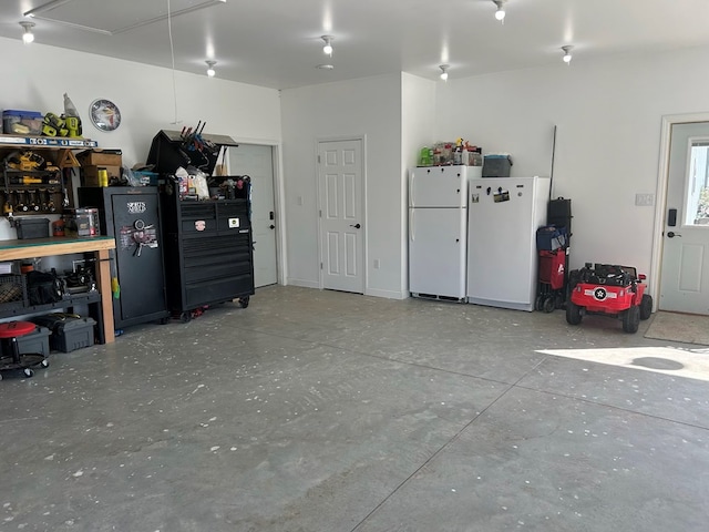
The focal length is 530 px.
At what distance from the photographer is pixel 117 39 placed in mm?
4789

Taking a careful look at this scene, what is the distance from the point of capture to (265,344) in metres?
4.85

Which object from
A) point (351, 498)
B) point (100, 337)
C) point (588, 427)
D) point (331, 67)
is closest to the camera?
point (351, 498)

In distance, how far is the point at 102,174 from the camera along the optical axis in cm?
492

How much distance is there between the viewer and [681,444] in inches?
114

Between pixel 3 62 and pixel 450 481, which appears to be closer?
pixel 450 481

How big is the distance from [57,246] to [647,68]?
593 cm

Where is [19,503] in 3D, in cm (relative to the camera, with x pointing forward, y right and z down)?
(246, -155, 110)

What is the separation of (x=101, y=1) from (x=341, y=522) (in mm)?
3780

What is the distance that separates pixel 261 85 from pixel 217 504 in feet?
18.9

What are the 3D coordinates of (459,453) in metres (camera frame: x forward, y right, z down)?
(2.85, 0.56, 1.01)

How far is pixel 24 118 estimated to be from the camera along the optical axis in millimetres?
4582

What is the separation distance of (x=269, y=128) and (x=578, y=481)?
592 centimetres

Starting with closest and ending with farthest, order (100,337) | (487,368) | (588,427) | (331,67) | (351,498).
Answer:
(351,498) < (588,427) < (487,368) < (100,337) < (331,67)

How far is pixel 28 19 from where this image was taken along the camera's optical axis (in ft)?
13.7

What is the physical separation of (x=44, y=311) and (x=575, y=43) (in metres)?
5.43

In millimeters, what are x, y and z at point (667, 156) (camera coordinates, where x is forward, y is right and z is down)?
(5531, 3260, -1137)

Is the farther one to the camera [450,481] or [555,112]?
[555,112]

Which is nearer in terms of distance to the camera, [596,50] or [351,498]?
[351,498]

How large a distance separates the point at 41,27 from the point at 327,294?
165 inches

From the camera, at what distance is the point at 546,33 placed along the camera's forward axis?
473cm

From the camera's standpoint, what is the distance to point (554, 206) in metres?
5.98

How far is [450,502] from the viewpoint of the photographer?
242 cm
